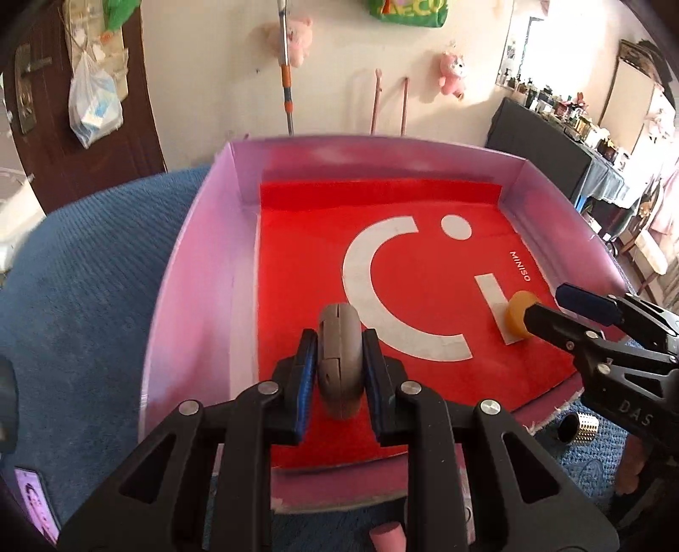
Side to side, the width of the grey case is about 0.7 inches.
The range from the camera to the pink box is 4.5 inches.
